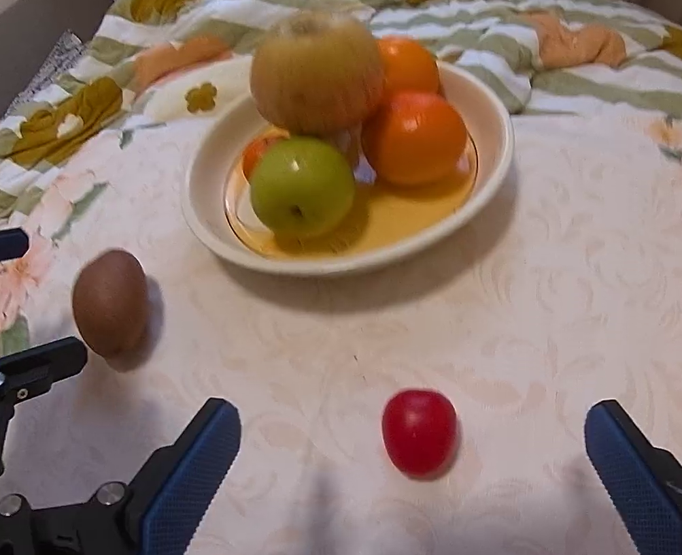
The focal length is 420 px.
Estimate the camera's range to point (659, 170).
The depth of point (659, 170) is 22 centimetres.
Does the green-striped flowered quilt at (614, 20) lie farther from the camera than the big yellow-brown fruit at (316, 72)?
Yes
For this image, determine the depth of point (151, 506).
The picture puts point (151, 506) at a depth of 7 centimetres.
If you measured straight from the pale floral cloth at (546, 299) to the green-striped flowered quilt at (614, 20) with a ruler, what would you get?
distance from the pale floral cloth at (546, 299) to the green-striped flowered quilt at (614, 20) is roughly 94 centimetres
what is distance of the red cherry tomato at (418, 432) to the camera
Relative to the camera, the red cherry tomato at (418, 432) sits at a depth of 15 centimetres.
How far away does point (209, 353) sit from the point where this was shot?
The camera depth at point (209, 353) is 21 centimetres.
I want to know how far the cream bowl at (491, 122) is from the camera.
The camera's distance to the cream bowl at (491, 122) comes out to 23 centimetres.
